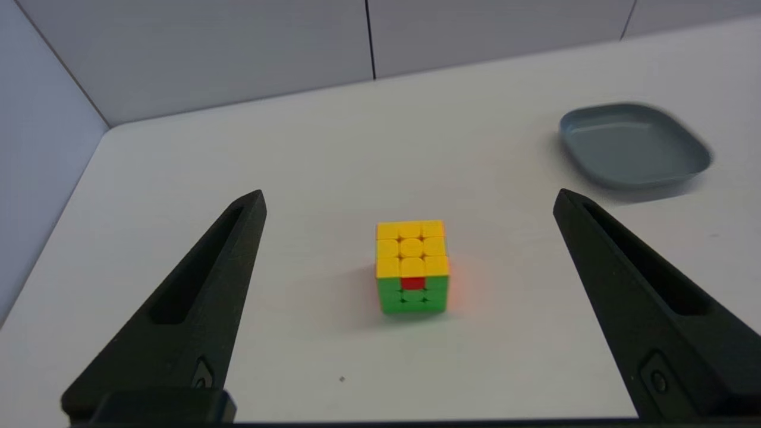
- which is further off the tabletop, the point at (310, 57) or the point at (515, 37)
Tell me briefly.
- The one that's higher is the point at (310, 57).
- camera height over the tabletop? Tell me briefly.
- The camera is 30.3 centimeters above the tabletop.
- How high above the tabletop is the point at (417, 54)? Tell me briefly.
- Relative to the tabletop, the height of the point at (417, 54) is 2.7 centimeters.
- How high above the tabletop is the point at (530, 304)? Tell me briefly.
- Relative to the tabletop, the height of the point at (530, 304) is 0.0 centimeters.
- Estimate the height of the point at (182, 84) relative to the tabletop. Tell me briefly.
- Measured up from the tabletop, the point at (182, 84) is at 4.4 centimeters.
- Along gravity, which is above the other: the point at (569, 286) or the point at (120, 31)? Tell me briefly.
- Of the point at (569, 286) and the point at (120, 31), the point at (120, 31) is higher.
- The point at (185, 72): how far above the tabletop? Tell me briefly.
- Relative to the tabletop, the height of the point at (185, 72) is 6.0 centimeters.
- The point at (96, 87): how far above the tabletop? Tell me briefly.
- Measured up from the tabletop, the point at (96, 87) is at 6.1 centimeters.
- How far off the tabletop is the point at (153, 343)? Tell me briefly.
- The point at (153, 343) is 24.1 centimeters above the tabletop.
